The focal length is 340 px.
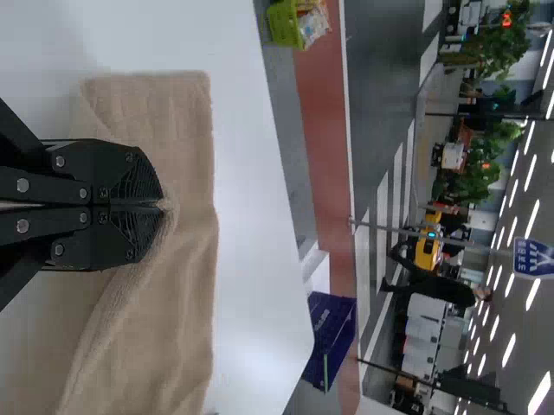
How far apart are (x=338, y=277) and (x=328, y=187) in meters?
1.218

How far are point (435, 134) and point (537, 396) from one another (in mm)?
5684

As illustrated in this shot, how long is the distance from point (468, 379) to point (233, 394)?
5.420 meters

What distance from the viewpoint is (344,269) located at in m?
3.932

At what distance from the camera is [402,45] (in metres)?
4.563

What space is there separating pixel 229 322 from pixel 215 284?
0.085 m

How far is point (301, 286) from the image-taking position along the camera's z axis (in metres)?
0.746

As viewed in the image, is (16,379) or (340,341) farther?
(340,341)

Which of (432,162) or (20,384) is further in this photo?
(432,162)

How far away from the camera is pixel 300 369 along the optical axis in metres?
0.825

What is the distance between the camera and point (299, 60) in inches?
86.82

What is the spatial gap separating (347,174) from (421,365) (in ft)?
22.812

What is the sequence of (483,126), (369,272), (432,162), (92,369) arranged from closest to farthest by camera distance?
(92,369)
(369,272)
(432,162)
(483,126)

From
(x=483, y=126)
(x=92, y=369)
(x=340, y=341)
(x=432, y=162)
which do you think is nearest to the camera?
(x=92, y=369)

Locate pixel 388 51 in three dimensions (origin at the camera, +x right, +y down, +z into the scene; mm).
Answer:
(1324, -1812, 3997)

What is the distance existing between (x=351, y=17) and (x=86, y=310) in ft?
10.480

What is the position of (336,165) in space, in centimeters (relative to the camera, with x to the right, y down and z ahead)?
(54.7, -35.3, 311.2)

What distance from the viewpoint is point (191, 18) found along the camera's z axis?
0.362 m

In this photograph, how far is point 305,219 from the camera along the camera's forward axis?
2.713 metres

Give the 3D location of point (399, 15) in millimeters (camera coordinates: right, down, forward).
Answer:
(1531, -2347, 4191)

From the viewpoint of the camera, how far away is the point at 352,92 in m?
3.196

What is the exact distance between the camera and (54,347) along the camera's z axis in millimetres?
283
